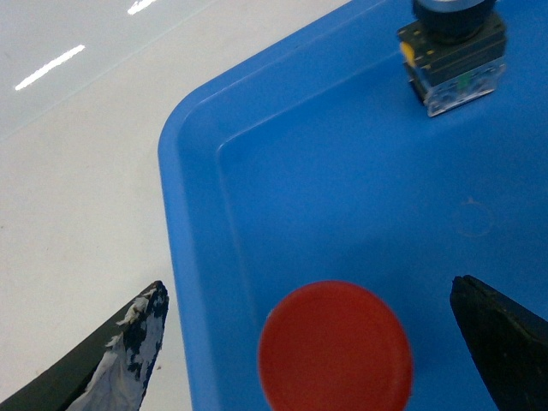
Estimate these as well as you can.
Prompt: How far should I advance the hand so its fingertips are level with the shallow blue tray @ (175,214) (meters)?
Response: around 0.073 m

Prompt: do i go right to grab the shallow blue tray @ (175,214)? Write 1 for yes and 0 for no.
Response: 0

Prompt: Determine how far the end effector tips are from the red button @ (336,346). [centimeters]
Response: around 2.3 cm

